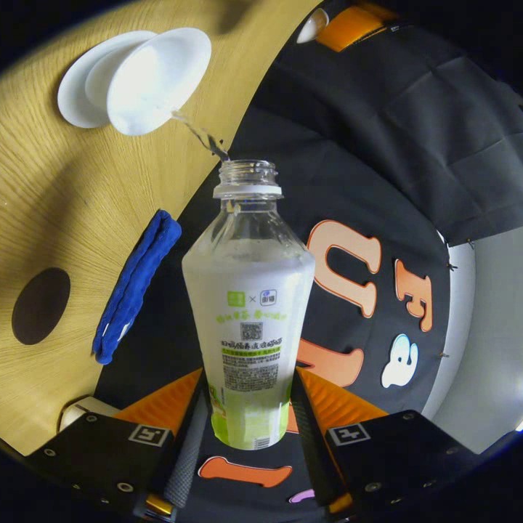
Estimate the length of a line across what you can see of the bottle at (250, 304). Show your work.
True span ≈ 3.9 cm
Edge pixels: (188, 293), (303, 314)
Span in pixels = sqrt((303 - 188)^2 + (314 - 293)^2) = 117 px
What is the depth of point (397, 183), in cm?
64.1
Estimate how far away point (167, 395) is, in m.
0.089
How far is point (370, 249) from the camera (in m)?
0.546
